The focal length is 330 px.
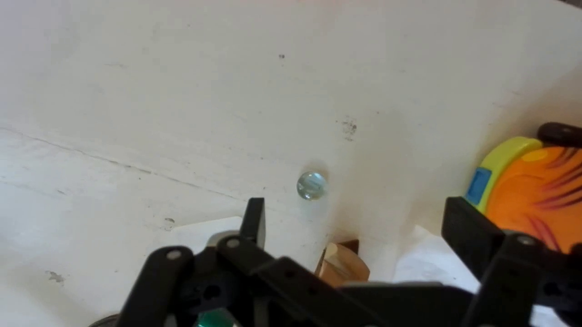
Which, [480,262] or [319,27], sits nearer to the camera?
[480,262]

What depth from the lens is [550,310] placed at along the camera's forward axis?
21.8 cm

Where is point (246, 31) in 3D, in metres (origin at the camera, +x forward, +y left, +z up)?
(0.202, 0.029, 0.082)

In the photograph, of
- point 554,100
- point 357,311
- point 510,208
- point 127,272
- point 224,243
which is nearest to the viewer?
point 357,311

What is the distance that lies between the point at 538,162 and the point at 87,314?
1.051 feet

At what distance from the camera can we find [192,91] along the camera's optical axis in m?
0.211

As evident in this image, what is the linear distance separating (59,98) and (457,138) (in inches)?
10.15

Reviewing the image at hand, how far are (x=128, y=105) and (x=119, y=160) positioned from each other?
0.124 feet

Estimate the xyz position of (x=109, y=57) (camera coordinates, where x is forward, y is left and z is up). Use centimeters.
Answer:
(20.7, 11.4, 6.8)

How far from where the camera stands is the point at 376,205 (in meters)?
0.229

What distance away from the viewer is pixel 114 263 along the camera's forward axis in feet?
0.793

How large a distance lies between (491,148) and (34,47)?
29.7 centimetres

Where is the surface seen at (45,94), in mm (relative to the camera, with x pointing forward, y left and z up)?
(213, 158, 46)

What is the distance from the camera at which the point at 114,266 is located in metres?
0.242

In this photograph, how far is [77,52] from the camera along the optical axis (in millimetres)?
207

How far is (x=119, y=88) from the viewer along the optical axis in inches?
8.32

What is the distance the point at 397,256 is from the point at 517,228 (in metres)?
0.078

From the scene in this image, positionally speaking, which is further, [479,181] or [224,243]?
[479,181]

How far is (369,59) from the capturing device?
20.5cm

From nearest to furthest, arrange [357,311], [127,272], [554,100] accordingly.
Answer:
[357,311] < [554,100] < [127,272]

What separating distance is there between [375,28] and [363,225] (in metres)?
0.128

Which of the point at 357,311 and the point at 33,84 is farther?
the point at 33,84

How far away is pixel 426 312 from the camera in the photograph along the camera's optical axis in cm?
8.6
